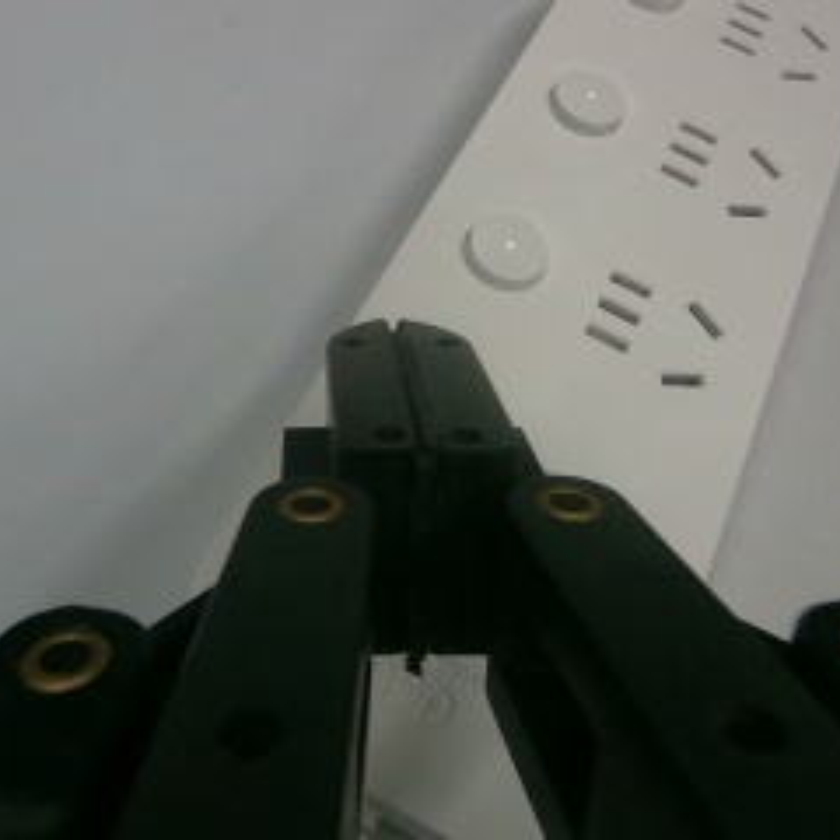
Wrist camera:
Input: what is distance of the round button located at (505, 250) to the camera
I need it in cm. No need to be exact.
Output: Somewhere near 13 cm.
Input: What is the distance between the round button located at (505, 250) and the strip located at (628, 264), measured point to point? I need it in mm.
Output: Straight line: 23 mm.
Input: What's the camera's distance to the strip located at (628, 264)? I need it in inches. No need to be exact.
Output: I'd say 5 in.
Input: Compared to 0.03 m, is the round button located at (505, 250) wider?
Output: no
